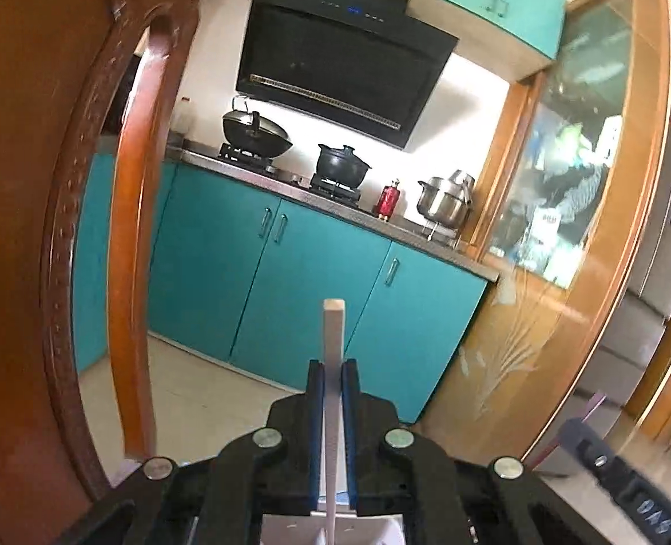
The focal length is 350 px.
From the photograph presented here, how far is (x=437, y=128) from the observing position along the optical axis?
64.38 inches

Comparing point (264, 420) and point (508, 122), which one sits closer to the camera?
point (264, 420)

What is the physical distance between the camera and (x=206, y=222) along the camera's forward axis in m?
1.222

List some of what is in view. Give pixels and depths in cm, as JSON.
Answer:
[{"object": "white chopstick", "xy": [332, 338], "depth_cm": 12.2}]

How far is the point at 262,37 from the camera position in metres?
1.309

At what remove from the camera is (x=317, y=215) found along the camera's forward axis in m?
1.217

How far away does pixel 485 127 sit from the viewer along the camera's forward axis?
64.33 inches

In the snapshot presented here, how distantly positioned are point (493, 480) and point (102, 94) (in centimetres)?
25.1

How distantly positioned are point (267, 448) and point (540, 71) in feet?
6.147

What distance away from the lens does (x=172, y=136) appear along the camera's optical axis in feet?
4.980

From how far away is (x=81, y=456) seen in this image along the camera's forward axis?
0.575 ft

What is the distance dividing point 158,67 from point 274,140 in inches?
46.27

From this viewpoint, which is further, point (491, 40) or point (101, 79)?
point (491, 40)

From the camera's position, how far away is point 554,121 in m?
1.160

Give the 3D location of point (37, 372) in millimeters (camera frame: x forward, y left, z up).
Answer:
(137, 166, -54)

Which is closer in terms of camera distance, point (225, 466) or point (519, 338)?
point (225, 466)

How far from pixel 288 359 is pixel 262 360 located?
0.103m

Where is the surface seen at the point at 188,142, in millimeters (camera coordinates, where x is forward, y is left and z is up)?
(1563, 731, 657)
